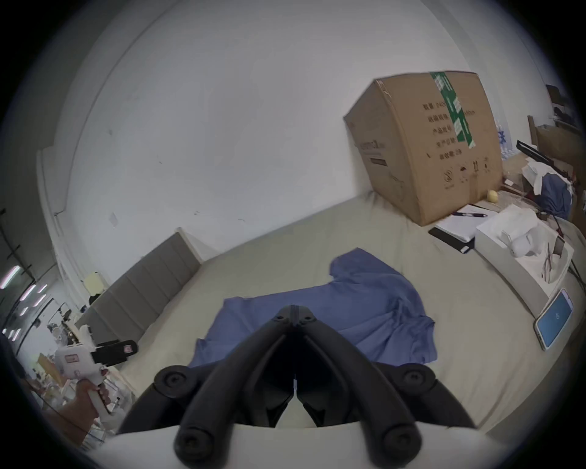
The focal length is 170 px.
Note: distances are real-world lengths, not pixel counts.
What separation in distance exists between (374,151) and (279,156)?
0.574m

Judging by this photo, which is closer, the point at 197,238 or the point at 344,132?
the point at 344,132

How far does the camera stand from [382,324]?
290 mm

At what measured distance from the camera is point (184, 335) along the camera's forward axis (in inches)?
21.48

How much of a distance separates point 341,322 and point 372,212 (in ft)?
1.911

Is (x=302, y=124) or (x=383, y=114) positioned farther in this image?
(x=302, y=124)

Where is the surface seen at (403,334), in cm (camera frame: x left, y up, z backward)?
(-20.7, -18.6, -24.6)

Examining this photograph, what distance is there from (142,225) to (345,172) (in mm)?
1981

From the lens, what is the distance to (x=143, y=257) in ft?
2.972

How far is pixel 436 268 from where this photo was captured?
33.0 centimetres

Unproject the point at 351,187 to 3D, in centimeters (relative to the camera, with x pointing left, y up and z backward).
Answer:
(-37.5, 30.6, -105.0)

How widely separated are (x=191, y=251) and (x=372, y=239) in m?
1.413

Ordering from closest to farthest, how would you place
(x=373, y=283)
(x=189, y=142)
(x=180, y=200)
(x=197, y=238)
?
(x=373, y=283) < (x=189, y=142) < (x=180, y=200) < (x=197, y=238)

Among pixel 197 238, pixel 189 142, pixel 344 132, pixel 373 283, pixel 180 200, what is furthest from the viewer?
pixel 197 238

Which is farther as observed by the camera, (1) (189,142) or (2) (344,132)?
(1) (189,142)

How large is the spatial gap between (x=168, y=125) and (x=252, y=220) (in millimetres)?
1046

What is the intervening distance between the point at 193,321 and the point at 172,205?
1.080 metres

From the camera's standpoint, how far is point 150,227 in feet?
4.521

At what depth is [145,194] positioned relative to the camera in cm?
122.5

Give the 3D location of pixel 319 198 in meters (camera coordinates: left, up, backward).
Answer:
(-0.172, 0.236, -1.106)

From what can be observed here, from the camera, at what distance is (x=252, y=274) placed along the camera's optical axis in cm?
76.2

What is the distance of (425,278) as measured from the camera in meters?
0.331

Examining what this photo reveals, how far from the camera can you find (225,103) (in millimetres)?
878
